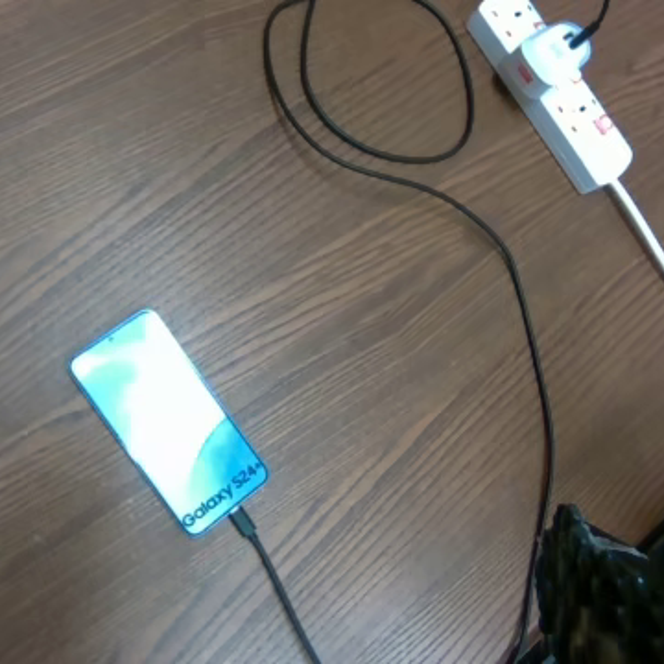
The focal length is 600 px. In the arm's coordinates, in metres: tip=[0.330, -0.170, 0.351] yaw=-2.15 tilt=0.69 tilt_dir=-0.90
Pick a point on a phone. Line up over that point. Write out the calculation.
Phone: pixel (135, 371)
Where the gripper would land: (140, 470)
Error right in the picture ~ -0.006 m
Error up in the picture ~ 0.071 m
Picture right, in the arm's axes = (cos(yaw), sin(yaw)) = (cos(-2.15), sin(-2.15)) = (-0.547, -0.837)
Picture up, in the arm's axes = (-sin(yaw), cos(yaw)) = (0.837, -0.547)
Move = error right * picture right + error up * picture up = -0.006 * (-0.547, -0.837) + 0.071 * (0.837, -0.547) = (0.063, -0.034) m
New position = tip + move = (0.330, -0.170) + (0.063, -0.034) = (0.393, -0.204) m
Length of the move = sqrt(0.063**2 + (-0.034)**2) = 0.072 m
Already lined up (within 0.02 m)? 0.072 >= 0.02, so no
